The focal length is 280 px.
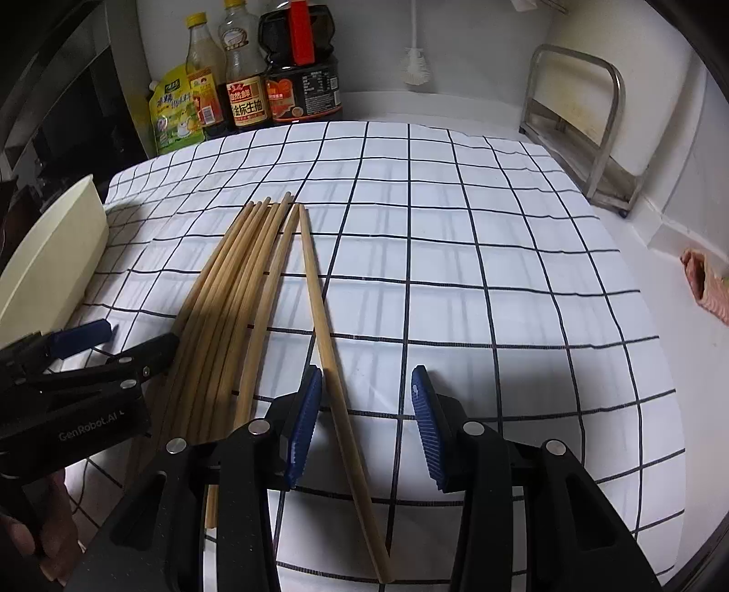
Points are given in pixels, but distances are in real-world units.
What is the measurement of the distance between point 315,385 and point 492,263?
0.13 metres

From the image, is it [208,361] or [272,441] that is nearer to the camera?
[272,441]

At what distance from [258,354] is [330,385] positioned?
0.04 metres

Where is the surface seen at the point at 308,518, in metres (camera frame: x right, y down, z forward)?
(-0.024, 0.087, 0.093)

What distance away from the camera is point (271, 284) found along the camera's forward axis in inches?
6.46

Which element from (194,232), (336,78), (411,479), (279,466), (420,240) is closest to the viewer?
(279,466)

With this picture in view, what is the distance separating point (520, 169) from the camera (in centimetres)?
22.9

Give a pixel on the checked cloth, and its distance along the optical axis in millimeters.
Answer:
(456, 228), 189 millimeters

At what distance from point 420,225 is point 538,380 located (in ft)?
0.43

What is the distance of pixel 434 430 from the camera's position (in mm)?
80

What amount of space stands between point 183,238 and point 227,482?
0.729 feet

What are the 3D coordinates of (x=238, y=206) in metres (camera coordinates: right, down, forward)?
(-0.114, -0.093, 0.220)

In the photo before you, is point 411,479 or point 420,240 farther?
point 420,240

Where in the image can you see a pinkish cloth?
(706, 287)

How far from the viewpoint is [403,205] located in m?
0.21

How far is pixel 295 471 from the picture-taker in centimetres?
6.8

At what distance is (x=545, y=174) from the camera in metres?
0.22

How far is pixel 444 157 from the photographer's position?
24.5cm

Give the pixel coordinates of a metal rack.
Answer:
(588, 123)

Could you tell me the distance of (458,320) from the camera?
0.15 m
